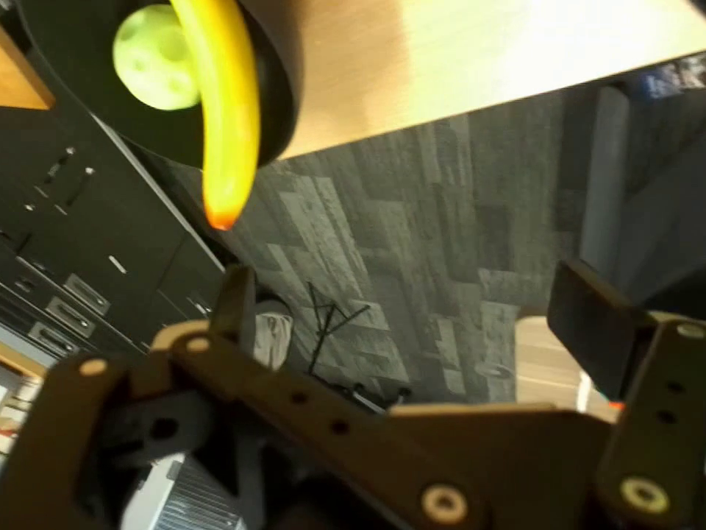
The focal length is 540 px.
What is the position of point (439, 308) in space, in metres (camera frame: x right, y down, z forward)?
(0.387, 0.194, 2.439)

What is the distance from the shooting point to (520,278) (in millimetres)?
2037

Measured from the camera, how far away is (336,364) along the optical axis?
3.54m

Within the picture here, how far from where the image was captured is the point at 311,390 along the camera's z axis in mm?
93

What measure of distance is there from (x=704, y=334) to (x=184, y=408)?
106mm

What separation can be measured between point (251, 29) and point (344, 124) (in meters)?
0.09

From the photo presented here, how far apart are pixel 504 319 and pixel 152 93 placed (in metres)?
2.17

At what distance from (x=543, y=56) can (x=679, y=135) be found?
1.22m

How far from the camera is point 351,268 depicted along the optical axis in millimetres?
2383

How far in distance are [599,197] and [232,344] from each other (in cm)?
108.8

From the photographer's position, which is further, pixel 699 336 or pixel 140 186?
pixel 140 186

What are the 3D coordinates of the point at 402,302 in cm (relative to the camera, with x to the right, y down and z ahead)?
(22.8, 17.3, 250.8)

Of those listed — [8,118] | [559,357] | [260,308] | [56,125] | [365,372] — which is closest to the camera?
[559,357]

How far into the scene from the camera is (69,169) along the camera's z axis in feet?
5.32

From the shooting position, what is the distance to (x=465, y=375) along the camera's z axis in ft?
9.91

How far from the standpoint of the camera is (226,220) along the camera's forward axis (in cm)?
34.9

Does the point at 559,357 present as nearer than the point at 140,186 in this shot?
Yes

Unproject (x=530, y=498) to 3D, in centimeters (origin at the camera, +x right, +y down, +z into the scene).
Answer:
(2.5, 3.4, 7.9)

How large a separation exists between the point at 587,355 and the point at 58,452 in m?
0.13

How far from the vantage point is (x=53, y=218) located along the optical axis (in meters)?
1.57

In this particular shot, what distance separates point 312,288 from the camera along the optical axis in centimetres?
268.7

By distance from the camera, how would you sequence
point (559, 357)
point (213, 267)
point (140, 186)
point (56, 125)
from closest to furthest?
point (559, 357)
point (56, 125)
point (140, 186)
point (213, 267)

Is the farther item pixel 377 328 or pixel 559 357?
pixel 377 328
